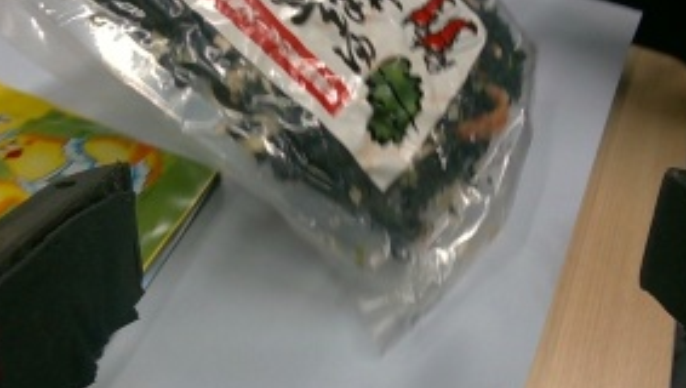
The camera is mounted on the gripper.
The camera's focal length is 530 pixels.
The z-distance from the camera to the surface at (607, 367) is 9.0 in.
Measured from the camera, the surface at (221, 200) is 9.8 in away.
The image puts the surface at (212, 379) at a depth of 7.5 in.
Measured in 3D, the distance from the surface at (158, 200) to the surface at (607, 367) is 8.0 in.
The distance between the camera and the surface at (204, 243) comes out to 9.1 in.
